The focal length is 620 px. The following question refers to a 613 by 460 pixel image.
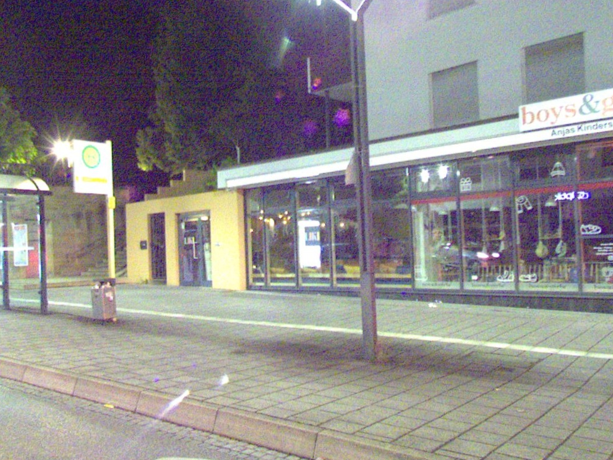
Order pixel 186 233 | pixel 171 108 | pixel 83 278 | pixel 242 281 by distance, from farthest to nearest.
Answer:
pixel 171 108
pixel 83 278
pixel 186 233
pixel 242 281

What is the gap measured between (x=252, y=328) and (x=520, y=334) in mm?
4001

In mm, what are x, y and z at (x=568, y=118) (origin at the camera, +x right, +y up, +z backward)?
(4341, 1820, -10975)

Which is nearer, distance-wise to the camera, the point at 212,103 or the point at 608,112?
the point at 608,112

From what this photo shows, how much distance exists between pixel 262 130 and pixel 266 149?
48.1 inches

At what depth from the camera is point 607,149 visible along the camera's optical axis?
12.5 metres

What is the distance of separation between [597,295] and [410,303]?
135 inches

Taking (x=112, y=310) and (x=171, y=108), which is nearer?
(x=112, y=310)

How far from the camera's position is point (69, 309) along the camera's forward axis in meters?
13.1

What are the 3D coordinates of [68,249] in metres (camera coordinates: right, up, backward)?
(-9.20, -0.75, -22.97)

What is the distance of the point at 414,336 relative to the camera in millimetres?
9127

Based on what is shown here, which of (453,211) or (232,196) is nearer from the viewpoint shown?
(453,211)

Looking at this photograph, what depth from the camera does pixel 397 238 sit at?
20094 millimetres

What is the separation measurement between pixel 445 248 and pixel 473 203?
1531mm

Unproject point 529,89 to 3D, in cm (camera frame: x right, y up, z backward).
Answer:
(528, 328, -1563)

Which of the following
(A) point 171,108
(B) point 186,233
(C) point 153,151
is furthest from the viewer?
(C) point 153,151

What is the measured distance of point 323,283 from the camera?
15443 millimetres

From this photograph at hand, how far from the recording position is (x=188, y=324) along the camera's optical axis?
10.6 m

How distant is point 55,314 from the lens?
1208cm

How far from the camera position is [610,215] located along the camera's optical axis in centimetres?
2200

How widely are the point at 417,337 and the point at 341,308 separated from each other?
3680 mm

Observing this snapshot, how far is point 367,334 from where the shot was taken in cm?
936

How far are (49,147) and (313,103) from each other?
38.3 meters
